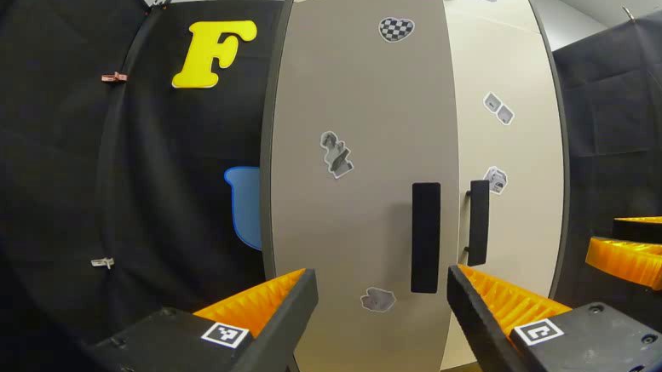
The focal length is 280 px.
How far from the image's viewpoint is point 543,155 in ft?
1.13

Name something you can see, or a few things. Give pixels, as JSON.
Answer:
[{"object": "dark handle", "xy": [425, 237]}]

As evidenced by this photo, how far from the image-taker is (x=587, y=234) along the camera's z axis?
802 millimetres

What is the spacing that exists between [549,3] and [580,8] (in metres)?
0.58

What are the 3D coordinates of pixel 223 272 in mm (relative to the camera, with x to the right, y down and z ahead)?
(-401, 371, 909)

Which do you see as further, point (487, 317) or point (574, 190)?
point (574, 190)

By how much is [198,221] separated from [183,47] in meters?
0.73

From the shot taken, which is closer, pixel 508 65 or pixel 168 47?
pixel 508 65

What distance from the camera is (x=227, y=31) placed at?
2.766ft

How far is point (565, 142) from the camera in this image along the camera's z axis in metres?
0.35

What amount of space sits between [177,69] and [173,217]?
0.60m

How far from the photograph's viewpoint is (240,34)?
0.85m

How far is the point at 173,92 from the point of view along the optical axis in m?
0.81

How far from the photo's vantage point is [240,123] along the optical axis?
0.88 m

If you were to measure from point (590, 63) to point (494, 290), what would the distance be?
1.30 metres

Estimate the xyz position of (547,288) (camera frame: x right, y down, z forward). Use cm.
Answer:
(38.3, 24.6, 36.1)

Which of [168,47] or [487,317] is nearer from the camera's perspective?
[487,317]

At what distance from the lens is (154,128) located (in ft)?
2.64
